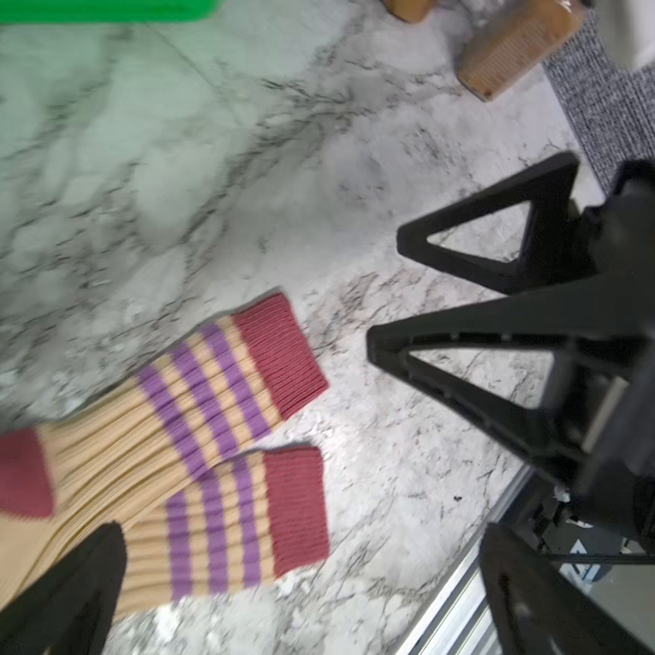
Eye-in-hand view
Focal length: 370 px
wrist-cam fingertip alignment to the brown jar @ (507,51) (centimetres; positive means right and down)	(16.8, -14.4)
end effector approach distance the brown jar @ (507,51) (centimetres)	29.1
